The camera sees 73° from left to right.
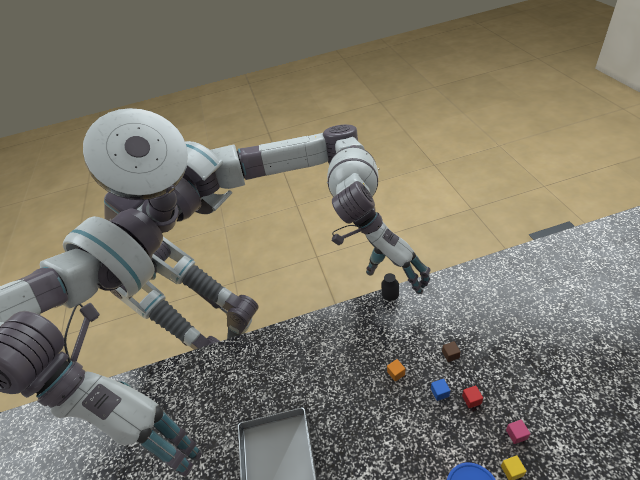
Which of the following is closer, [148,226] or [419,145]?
[148,226]

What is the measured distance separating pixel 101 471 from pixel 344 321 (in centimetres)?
68.8

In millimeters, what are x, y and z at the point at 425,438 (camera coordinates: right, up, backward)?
(236, -443, -962)

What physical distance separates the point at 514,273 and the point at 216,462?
36.66 inches

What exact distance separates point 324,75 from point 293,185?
5.505 ft

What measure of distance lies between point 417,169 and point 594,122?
1340 mm

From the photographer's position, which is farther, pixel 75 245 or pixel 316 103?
pixel 316 103

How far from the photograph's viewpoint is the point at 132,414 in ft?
1.98

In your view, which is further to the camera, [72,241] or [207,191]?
[207,191]

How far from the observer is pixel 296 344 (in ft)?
3.85

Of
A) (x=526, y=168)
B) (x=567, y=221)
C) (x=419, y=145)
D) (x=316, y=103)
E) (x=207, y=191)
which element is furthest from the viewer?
(x=316, y=103)

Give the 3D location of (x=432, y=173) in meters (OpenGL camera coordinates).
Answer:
(0.768, 0.454, -2.940)

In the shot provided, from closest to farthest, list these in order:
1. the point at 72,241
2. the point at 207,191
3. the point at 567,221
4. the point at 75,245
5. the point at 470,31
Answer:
the point at 72,241
the point at 75,245
the point at 207,191
the point at 567,221
the point at 470,31

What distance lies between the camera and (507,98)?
346.1cm

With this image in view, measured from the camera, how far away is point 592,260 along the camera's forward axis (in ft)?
4.04

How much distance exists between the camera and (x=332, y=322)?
120.7cm

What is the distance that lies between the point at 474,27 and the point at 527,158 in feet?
7.54

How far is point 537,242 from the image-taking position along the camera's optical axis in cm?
130.4

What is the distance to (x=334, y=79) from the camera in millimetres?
4106

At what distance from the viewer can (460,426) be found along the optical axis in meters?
0.97

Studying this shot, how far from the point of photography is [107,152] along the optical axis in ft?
3.45

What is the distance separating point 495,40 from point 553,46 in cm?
52.7

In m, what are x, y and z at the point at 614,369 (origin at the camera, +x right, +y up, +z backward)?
(0.691, -0.304, -1.010)
